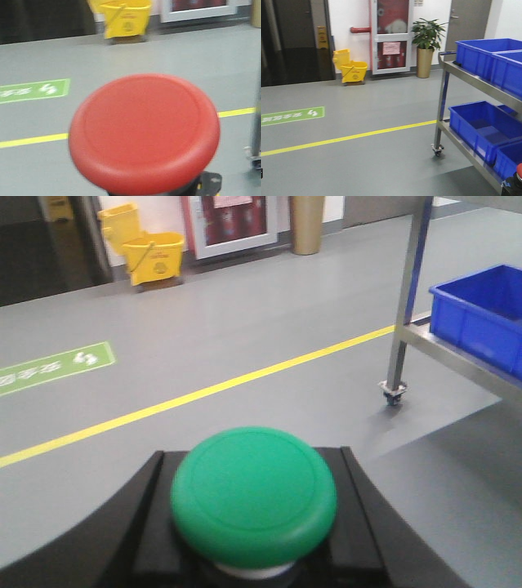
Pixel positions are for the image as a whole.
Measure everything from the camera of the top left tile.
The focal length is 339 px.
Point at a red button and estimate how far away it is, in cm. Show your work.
Pixel: (145, 133)
Edge pixels: (69, 135), (220, 135)
Apparent size = 220 - 69 = 151 px
True size: about 4.3 cm
Distance from the camera = focal length * true size / apparent size = 339 * 4.3 / 151 = 9.7 cm
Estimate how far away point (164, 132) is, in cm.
9.7
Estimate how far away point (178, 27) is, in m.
3.27
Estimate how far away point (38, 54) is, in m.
3.04
